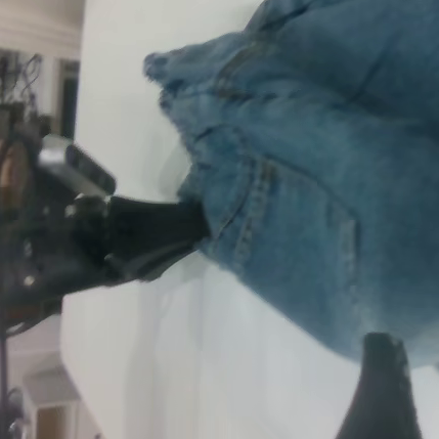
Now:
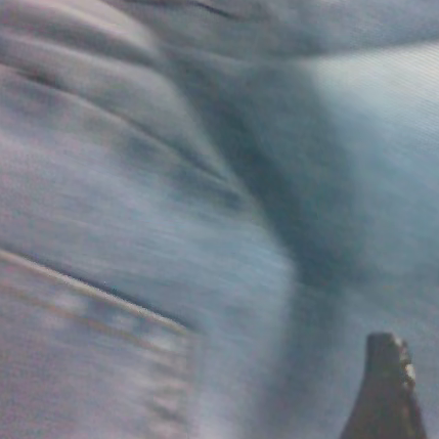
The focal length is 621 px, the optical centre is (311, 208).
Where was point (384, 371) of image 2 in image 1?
on the gripper
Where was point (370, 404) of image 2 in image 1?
on the gripper
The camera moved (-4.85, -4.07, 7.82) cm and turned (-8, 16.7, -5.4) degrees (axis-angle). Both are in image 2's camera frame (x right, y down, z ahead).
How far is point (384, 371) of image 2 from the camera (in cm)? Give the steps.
Match in image 1: it moves with the camera, so can't triangulate
Estimated depth ≈ 10.6 cm
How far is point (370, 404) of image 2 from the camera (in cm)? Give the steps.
Match in image 1: it moves with the camera, so can't triangulate
Estimated depth ≈ 9.5 cm
